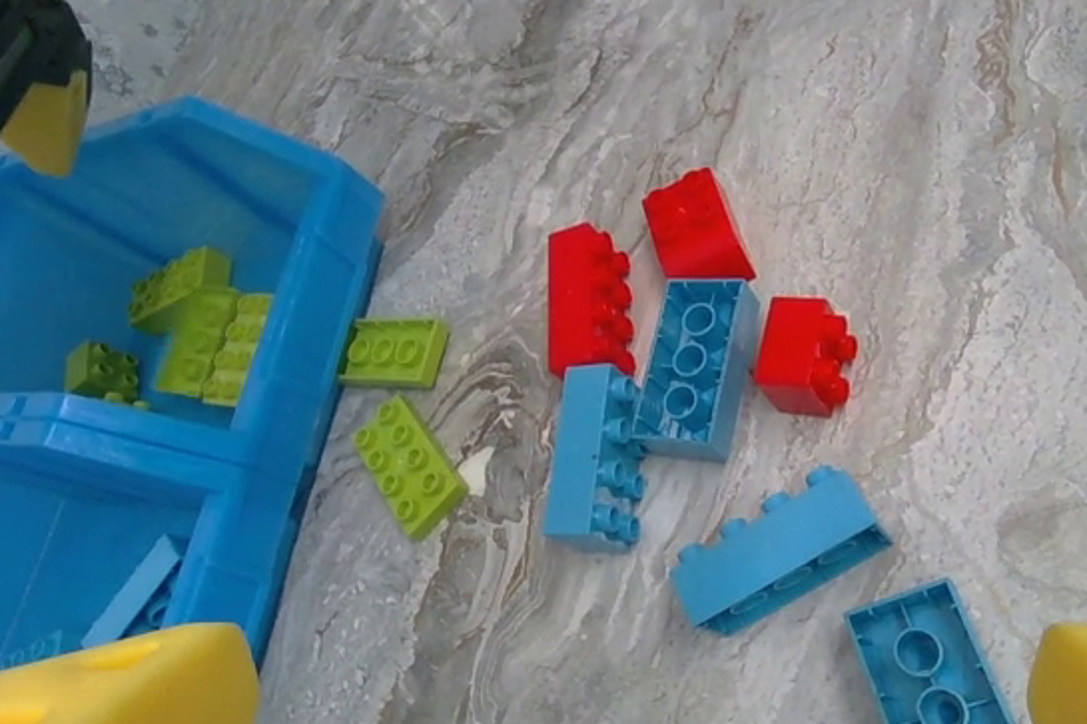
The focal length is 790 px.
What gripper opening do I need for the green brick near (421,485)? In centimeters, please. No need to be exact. 3 cm
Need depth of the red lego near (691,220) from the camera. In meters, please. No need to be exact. 0.31 m
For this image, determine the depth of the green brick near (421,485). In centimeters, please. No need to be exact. 33 cm
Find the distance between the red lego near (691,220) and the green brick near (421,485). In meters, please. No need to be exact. 0.16 m
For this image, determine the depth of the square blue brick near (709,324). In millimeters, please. 295 mm
